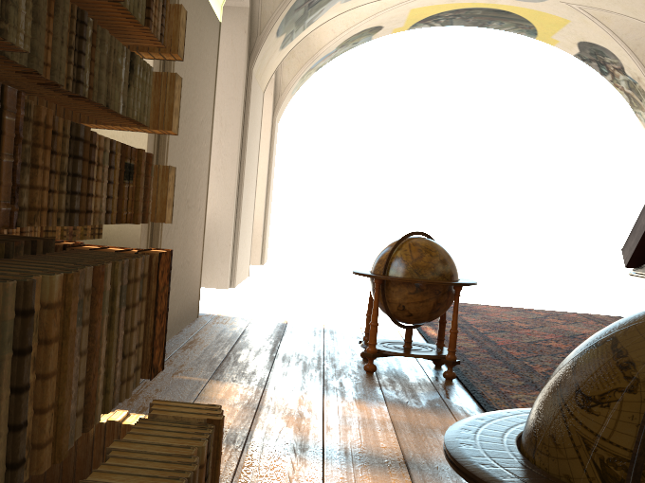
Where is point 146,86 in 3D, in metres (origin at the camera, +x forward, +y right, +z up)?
(3.53, -0.74, 0.65)

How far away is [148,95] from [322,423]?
131 inches

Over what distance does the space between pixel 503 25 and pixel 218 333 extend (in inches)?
695

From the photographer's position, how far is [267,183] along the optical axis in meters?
23.8

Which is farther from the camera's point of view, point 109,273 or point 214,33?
point 214,33

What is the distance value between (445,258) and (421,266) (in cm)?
31

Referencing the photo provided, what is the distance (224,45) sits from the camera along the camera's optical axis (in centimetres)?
1559

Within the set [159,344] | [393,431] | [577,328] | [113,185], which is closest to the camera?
[113,185]

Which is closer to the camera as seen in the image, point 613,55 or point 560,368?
point 560,368

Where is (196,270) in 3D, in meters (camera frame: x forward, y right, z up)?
(10.97, -1.65, -0.38)

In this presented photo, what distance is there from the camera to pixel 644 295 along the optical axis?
24.8 m

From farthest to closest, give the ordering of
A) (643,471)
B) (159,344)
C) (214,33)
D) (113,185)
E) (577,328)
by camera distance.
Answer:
(577,328)
(214,33)
(159,344)
(113,185)
(643,471)

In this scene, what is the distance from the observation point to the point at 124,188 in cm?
310

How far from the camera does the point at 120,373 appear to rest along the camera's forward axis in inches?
130

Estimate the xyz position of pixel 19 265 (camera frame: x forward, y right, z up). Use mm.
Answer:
(2658, -973, -77)

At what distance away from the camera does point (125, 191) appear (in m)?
3.12

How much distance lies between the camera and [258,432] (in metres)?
5.69

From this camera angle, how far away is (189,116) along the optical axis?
9427mm

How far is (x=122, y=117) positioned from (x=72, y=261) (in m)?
0.67

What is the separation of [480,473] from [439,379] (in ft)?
21.8

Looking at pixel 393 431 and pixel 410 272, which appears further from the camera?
pixel 410 272

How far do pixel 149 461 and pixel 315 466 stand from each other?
218 cm

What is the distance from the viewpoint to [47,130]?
2219 mm
